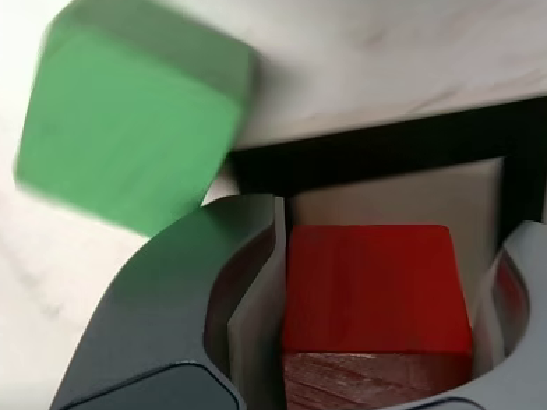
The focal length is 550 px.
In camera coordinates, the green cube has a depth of 10.8 centimetres.
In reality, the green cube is 3.9 centimetres wide.
